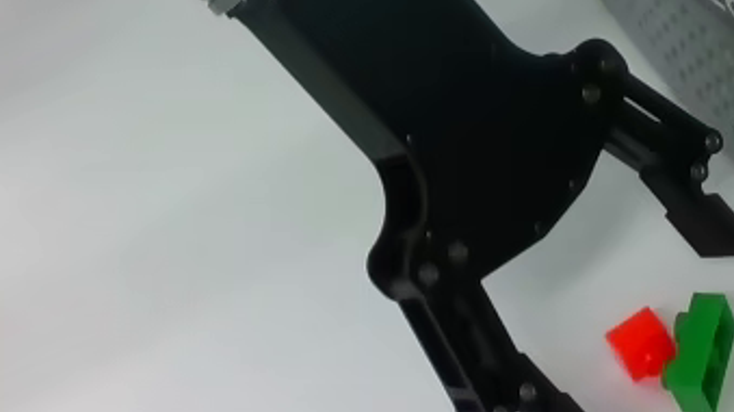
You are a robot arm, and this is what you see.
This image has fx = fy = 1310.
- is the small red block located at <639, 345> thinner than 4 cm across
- Yes.
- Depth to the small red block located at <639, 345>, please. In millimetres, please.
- Depth: 371 mm.
